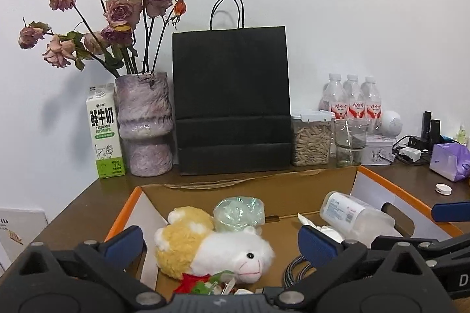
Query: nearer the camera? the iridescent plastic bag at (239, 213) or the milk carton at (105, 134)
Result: the iridescent plastic bag
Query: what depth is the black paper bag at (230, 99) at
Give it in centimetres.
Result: 51.2 centimetres
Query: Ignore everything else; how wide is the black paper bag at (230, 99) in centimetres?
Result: 25.3 centimetres
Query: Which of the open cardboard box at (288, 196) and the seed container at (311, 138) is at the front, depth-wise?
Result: the open cardboard box
